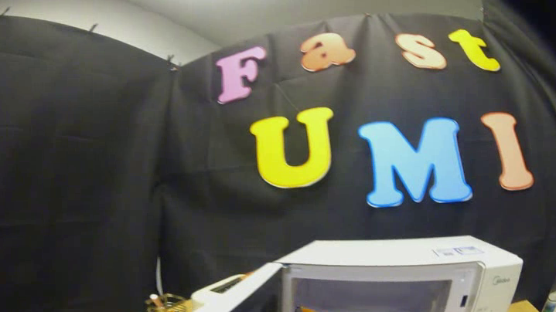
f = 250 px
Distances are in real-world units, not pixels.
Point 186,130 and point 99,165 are 43 cm apart.
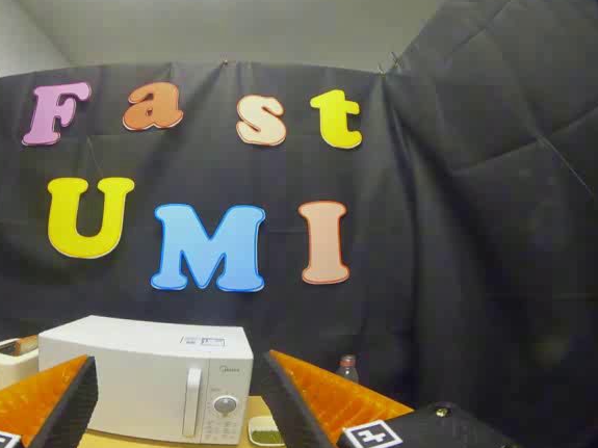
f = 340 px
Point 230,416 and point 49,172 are 106 cm apart.
